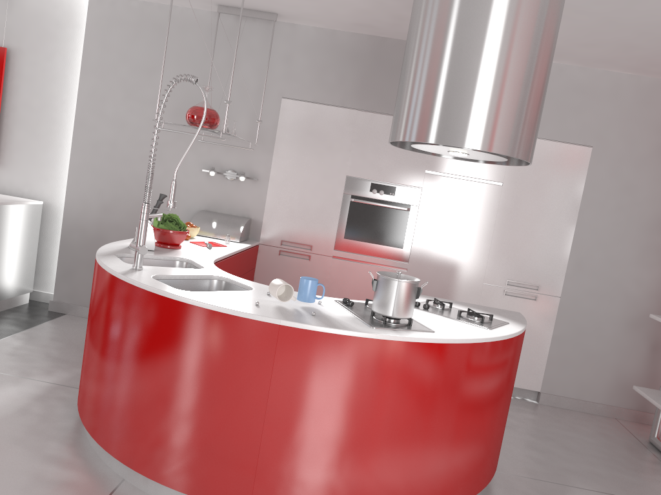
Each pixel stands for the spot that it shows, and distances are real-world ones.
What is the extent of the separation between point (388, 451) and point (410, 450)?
0.33 feet

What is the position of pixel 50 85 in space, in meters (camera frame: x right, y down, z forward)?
(-2.36, -1.37, 4.84)

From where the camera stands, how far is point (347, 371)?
221 cm

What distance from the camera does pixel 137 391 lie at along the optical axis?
2402 millimetres

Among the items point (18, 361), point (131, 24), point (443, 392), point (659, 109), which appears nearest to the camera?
point (443, 392)

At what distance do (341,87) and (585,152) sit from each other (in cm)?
192

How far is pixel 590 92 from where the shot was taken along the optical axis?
429 cm

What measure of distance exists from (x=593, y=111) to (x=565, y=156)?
1.25ft

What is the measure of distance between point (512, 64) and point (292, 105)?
246cm

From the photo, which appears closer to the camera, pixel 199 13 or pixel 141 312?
pixel 141 312

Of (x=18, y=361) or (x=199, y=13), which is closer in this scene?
(x=18, y=361)

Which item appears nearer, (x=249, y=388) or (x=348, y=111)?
(x=249, y=388)

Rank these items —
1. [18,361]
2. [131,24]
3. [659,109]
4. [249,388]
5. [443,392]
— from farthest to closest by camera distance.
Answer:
[131,24] → [659,109] → [18,361] → [443,392] → [249,388]

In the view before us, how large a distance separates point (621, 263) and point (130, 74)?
162 inches

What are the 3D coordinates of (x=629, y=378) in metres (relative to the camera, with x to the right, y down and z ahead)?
(2.33, 1.02, 4.45)

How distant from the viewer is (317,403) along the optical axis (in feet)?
7.25

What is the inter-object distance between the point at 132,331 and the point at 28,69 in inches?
138

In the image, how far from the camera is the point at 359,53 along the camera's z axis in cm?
440

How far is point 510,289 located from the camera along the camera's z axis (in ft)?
14.6

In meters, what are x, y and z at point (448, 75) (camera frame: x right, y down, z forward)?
(0.47, -0.70, 2.31)

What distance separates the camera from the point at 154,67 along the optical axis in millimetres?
4541

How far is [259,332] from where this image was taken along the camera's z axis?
7.18 ft

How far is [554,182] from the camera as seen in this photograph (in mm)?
4365
